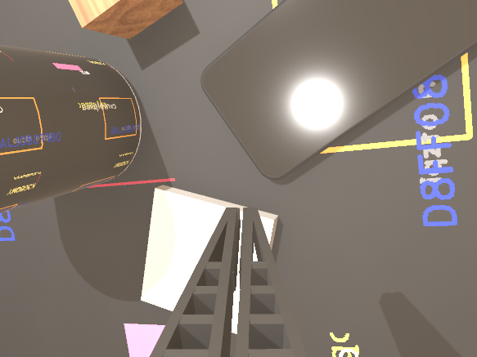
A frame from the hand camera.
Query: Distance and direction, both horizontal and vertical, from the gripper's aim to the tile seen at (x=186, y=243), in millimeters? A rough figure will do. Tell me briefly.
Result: 36 millimeters left and 83 millimeters down, roughly.
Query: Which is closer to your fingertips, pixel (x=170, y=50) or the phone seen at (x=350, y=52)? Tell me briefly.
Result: Closer one's the phone seen at (x=350, y=52).
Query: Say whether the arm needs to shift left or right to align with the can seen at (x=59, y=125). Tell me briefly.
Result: Left!
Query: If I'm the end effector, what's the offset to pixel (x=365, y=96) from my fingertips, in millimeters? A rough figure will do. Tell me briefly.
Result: Move 53 millimeters right, 1 millimeter up and 88 millimeters forward.
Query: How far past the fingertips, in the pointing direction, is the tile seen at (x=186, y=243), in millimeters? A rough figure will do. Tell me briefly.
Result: That'd be 83 millimeters.
